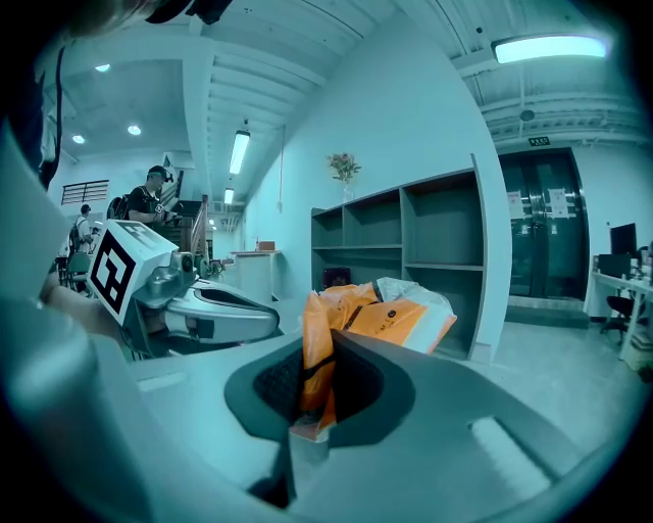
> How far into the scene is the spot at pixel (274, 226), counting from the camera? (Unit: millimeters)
Approx. 1995 millimeters.
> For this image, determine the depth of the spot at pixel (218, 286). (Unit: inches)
Approx. 6.4 inches.
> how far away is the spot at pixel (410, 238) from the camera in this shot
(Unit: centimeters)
Approx. 53.1 centimeters.
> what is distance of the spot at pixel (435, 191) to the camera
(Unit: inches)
Approx. 19.1 inches.
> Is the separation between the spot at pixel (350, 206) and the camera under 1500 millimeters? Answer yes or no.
Yes.
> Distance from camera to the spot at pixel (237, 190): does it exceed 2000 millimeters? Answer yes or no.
Yes.
